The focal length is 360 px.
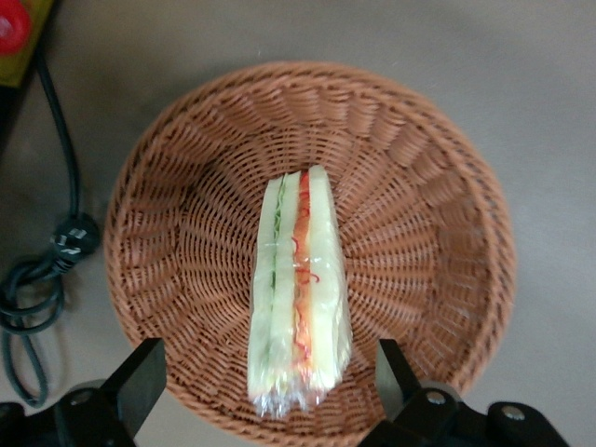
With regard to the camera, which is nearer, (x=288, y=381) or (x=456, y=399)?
(x=456, y=399)

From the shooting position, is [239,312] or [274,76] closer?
[274,76]

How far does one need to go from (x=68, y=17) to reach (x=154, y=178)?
156 mm

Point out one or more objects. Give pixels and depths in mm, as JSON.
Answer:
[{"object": "sandwich", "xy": [298, 293], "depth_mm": 210}, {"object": "basket", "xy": [186, 186], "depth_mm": 292}]

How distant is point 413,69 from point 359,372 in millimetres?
246

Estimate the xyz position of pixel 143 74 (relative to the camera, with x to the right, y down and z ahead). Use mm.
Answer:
(-127, -124, 290)

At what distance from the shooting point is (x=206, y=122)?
25.0cm

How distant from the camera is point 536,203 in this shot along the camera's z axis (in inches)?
10.76

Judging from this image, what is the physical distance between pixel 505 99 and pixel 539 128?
34 mm

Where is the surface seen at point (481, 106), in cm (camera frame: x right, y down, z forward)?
(13.3, -8.9, 26.3)

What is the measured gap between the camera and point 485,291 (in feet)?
0.790

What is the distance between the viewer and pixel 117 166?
311 mm

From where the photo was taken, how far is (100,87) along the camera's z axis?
0.976ft

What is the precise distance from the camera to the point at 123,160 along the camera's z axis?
1.015ft

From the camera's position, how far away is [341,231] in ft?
0.910

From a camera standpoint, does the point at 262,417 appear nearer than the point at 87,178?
Yes

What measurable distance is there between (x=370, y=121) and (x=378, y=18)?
0.081m

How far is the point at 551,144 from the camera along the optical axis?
26.3 cm
